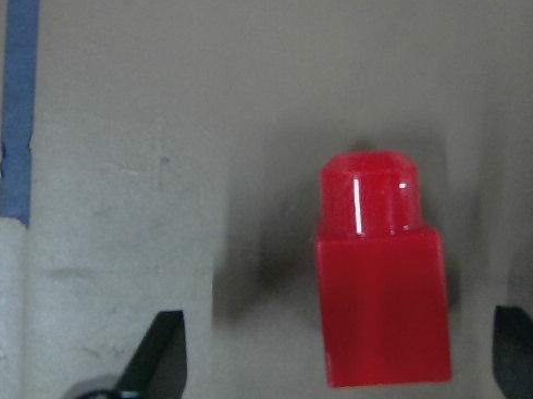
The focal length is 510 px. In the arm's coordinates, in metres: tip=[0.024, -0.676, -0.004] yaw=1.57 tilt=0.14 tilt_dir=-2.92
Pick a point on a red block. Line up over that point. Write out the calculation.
Red block: pixel (380, 263)
Going straight down, the gripper lands at: (336, 320)
Offset right in the image ≈ 0.010 m
Offset up in the image ≈ 0.026 m
Image right, in the arm's axes = (cos(yaw), sin(yaw)) = (cos(1.57), sin(1.57)) = (0.001, 1.000)
Image up, in the arm's axes = (-sin(yaw), cos(yaw)) = (-1.000, 0.001)
Move = offset right · image right + offset up · image up = 0.010 · (0.001, 1.000) + 0.026 · (-1.000, 0.001) = (-0.026, 0.010) m
New position = tip + move = (0.024, -0.676) + (-0.026, 0.010) = (-0.002, -0.666) m
Distance to move = √((-0.026)² + 0.010²) = 0.028 m
Lined up to begin with (within 0.02 m)? 0.028 ≥ 0.02, so no
